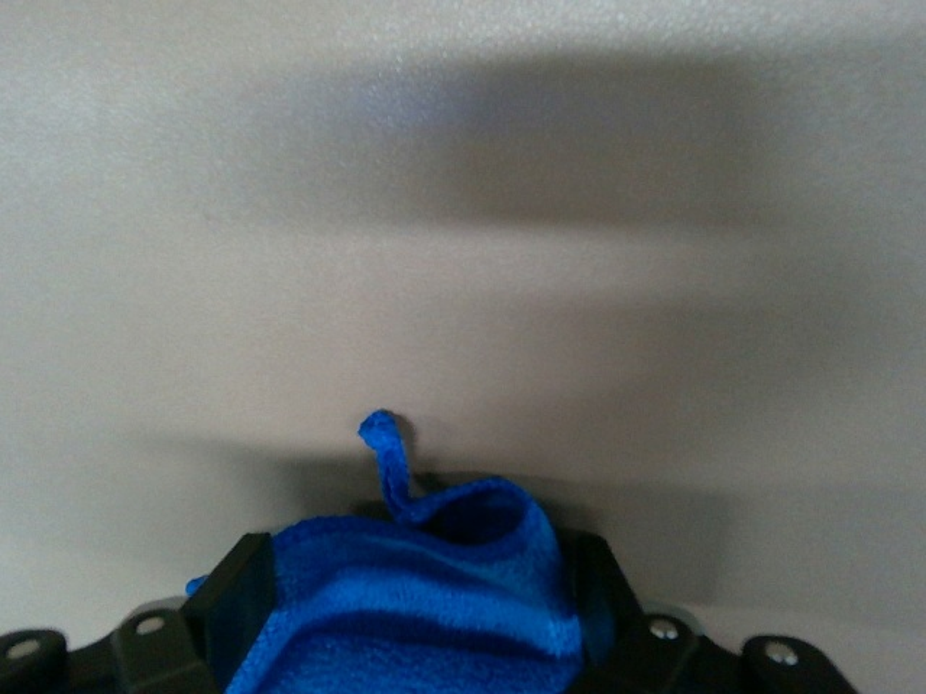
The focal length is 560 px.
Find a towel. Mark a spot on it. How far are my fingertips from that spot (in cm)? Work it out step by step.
Where the fingertips would meet: pixel (429, 552), depth ≈ 16.4 cm
Towel: pixel (444, 599), depth ≈ 13.4 cm
Forward = object depth − fingertip depth = 13.4 − 16.4 = -3.0 cm
Right of the fingertips ≈ 0.6 cm
Down from the fingertips ≈ 0.0 cm
Distance = √(forward² + right² + down²) = √((-3.0)² + 0.6² + 0.0²) = 3.1 cm
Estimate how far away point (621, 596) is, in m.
0.118
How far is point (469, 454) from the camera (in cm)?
13.9
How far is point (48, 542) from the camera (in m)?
0.193
